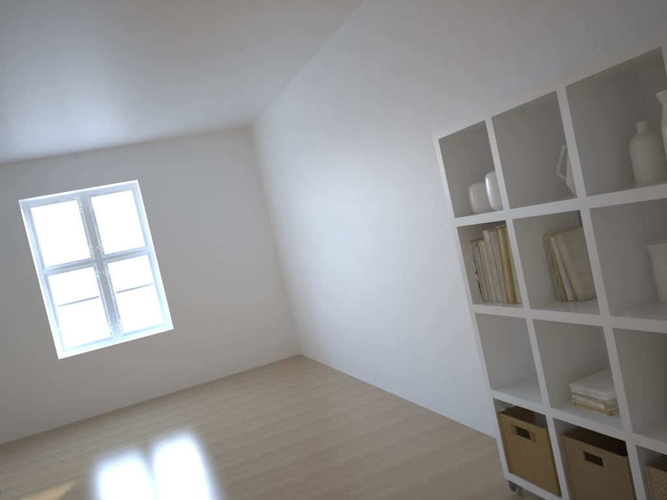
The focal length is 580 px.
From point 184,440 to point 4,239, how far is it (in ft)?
9.88

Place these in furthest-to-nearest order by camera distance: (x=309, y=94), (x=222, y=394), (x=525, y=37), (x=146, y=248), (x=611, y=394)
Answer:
(x=146, y=248) → (x=222, y=394) → (x=309, y=94) → (x=525, y=37) → (x=611, y=394)

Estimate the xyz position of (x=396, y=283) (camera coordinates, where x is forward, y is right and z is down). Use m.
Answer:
(4.17, 0.45, 0.18)

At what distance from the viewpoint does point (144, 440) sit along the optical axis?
194 inches

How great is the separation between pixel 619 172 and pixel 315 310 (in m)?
4.35

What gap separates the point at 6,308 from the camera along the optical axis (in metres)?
5.92

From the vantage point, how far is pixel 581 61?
2.24m

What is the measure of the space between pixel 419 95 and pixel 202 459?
9.53 ft

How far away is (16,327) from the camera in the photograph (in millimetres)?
5950

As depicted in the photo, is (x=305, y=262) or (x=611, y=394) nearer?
(x=611, y=394)

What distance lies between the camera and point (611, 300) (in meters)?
1.94

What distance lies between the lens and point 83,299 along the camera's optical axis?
6398 millimetres

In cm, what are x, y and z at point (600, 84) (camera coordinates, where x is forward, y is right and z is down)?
(195, 90, -59)

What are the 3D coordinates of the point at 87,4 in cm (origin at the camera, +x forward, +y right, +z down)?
(290, -123, -128)

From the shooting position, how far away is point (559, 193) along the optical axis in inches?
93.4

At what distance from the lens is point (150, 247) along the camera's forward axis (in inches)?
261

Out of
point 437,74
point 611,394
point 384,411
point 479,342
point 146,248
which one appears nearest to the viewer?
point 611,394

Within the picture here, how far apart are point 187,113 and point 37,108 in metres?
1.46

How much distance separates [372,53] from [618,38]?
1903mm

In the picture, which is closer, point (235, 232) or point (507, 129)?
point (507, 129)

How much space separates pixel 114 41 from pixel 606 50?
271 cm

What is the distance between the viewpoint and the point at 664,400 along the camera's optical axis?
6.61 ft

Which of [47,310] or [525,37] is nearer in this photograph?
[525,37]
